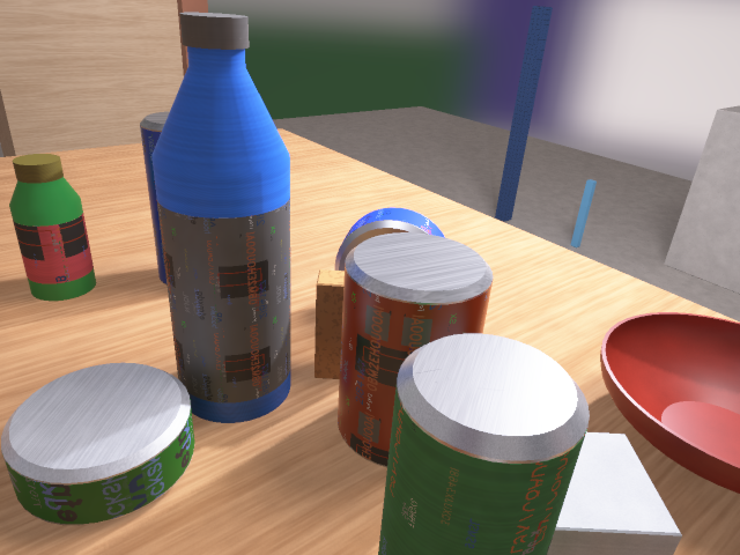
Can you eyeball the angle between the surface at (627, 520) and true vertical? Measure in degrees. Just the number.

90

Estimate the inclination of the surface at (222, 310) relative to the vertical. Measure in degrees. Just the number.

0

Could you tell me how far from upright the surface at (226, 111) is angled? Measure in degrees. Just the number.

26

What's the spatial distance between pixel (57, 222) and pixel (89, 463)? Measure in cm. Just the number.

22

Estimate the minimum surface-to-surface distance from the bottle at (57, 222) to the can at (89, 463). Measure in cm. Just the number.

14

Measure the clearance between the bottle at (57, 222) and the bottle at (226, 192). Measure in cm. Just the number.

14

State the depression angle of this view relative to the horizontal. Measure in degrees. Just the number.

27

